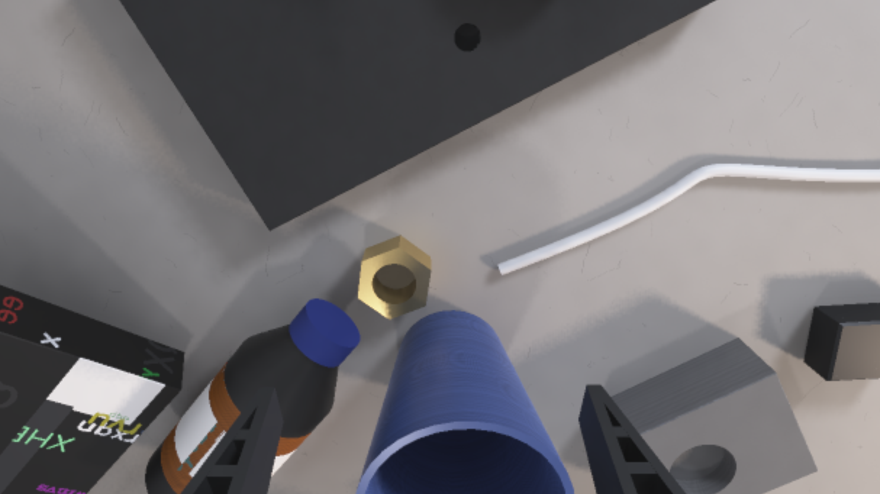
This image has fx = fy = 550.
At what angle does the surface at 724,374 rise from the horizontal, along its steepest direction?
90°

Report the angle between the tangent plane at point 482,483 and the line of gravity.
7°

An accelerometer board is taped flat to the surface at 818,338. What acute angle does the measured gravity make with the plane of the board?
0°

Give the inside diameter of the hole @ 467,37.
1 cm

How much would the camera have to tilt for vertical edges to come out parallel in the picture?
69°

